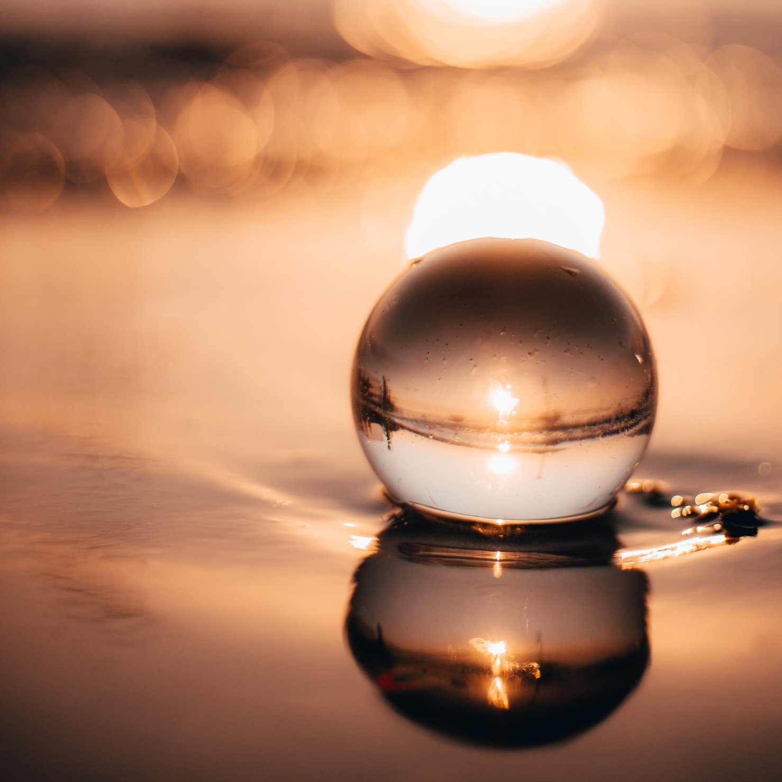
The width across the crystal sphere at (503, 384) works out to 8.0 centimeters.
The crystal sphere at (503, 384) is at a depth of 41.6 centimeters.
